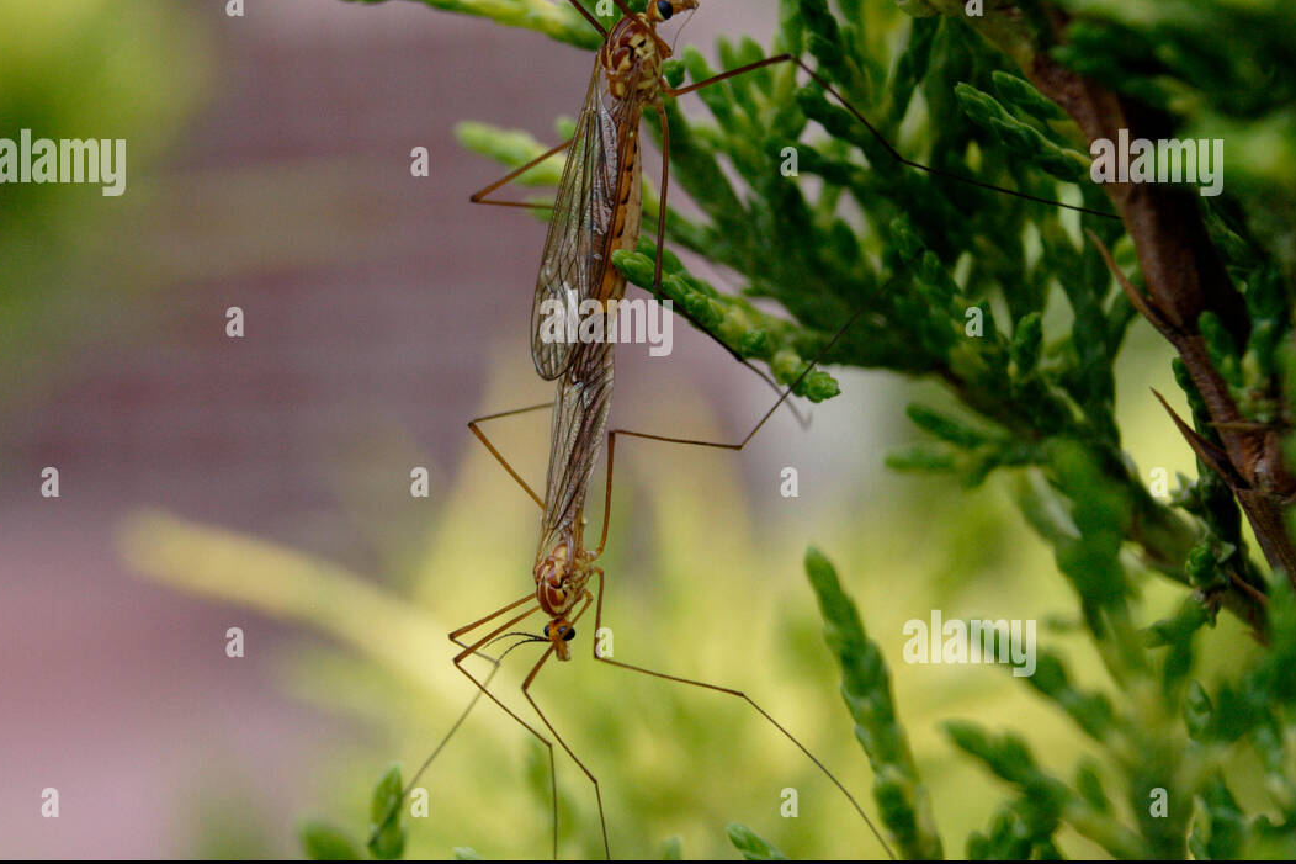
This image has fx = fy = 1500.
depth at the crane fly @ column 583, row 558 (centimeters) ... 8.7
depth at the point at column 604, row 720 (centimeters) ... 8.6
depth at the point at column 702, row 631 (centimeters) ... 9.0
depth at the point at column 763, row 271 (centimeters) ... 6.7
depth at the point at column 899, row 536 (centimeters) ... 9.5
